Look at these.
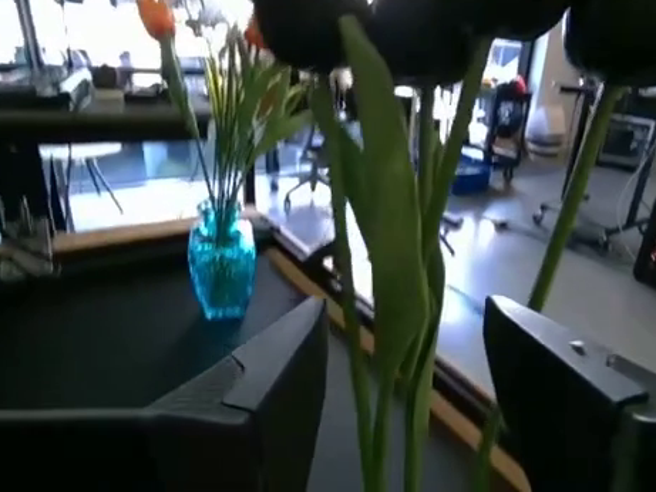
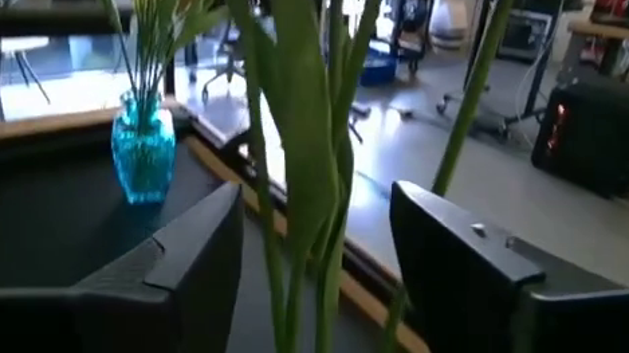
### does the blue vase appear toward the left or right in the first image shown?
Left

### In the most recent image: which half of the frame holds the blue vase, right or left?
Left

